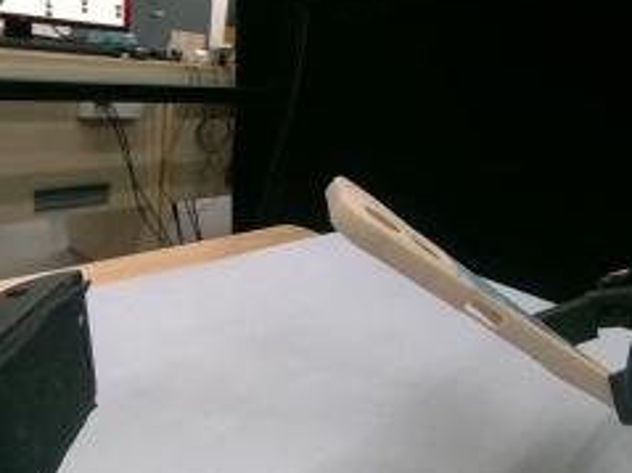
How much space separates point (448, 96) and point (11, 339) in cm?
146.3

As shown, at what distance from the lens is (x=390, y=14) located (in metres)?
1.530

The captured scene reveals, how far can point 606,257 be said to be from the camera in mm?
1223

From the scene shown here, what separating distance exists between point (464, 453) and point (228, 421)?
0.141 meters

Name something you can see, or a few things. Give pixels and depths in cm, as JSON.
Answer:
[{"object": "phone case", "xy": [458, 286], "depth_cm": 22.6}]

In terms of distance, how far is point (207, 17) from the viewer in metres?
4.743

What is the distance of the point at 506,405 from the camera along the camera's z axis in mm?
393

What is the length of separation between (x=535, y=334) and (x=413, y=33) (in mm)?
1376

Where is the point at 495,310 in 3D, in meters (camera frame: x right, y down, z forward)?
(0.072, 0.030, 0.230)

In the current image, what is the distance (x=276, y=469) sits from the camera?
0.992ft

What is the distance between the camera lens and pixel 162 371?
0.377 meters

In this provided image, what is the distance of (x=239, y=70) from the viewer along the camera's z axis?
154.2cm

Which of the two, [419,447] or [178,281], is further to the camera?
[178,281]

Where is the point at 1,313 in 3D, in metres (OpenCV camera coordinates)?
(-0.043, 0.011, 0.077)

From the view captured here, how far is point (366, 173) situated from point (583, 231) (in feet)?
2.119

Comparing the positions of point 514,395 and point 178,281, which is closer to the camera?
point 514,395

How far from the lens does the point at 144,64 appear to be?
160.8 centimetres
